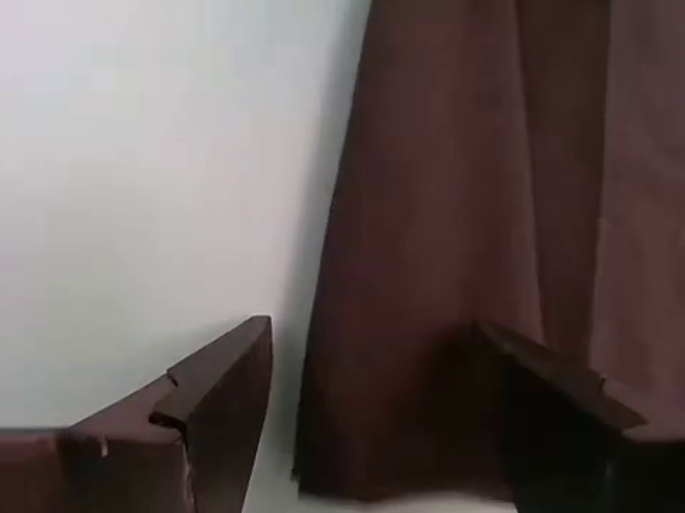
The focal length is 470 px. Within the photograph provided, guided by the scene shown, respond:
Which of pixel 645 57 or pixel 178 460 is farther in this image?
pixel 645 57

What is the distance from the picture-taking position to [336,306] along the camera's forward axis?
0.114 m

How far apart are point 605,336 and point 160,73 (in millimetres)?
152

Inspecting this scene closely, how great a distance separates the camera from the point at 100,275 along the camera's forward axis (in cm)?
10.4

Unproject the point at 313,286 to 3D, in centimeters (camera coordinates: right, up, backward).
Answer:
(-0.8, -0.8, -12.0)

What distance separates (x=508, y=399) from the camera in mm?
86

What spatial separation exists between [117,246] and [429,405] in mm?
84

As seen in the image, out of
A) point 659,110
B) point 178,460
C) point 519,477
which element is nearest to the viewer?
point 178,460

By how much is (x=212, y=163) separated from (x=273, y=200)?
0.018m

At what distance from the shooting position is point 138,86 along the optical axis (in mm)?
115

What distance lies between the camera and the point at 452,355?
4.67 inches

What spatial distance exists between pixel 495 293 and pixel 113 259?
0.096 m

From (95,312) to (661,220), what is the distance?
0.608ft

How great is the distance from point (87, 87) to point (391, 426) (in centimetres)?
11.1

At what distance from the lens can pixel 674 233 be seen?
0.171m

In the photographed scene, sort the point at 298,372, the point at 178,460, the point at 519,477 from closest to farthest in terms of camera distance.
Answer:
the point at 178,460 → the point at 519,477 → the point at 298,372

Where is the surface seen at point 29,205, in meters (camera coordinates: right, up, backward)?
(-0.070, 0.012, -0.101)

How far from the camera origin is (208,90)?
12.1cm

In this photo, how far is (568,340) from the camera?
142 mm

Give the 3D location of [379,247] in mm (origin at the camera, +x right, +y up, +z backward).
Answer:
(9, 2, -118)

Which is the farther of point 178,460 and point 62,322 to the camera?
point 62,322

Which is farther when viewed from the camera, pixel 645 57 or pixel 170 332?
pixel 645 57

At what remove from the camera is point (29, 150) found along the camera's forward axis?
10.3 centimetres
